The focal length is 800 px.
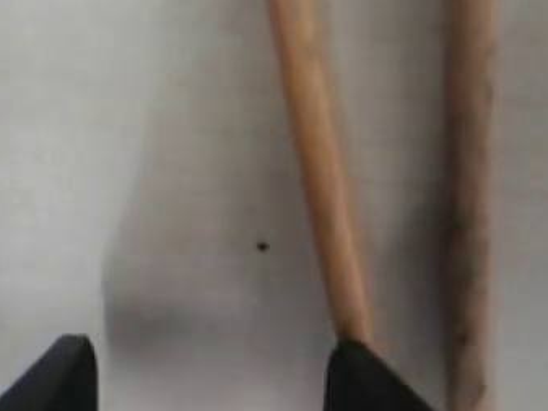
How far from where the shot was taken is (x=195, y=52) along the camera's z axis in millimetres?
105

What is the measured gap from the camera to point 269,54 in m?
0.105

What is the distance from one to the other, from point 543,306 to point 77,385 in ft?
0.223

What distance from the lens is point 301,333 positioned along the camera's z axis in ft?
0.413

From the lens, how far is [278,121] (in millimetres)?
109

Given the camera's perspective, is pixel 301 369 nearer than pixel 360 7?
No

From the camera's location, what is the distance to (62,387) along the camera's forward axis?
95 millimetres

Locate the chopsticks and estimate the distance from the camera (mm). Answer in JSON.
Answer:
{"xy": [308, 85], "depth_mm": 105}

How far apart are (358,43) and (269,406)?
0.205ft

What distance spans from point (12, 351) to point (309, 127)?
0.207 ft

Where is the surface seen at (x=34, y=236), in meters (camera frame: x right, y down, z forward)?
(-0.036, 0.005, 0.119)

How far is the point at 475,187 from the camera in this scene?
0.369 feet

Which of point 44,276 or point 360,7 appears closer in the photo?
point 360,7

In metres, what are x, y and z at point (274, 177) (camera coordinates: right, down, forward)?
(0.000, -0.004, 0.113)

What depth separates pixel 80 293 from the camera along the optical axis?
0.124 m

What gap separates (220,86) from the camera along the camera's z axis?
107 mm

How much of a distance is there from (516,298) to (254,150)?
4.4 centimetres
